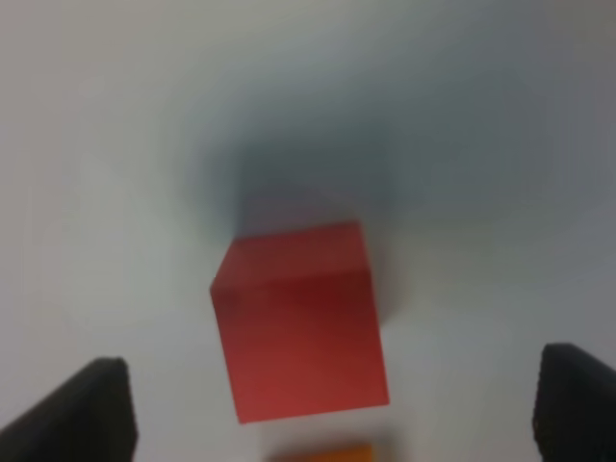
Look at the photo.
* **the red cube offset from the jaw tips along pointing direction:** 30 mm
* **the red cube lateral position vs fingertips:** 4 mm to the left
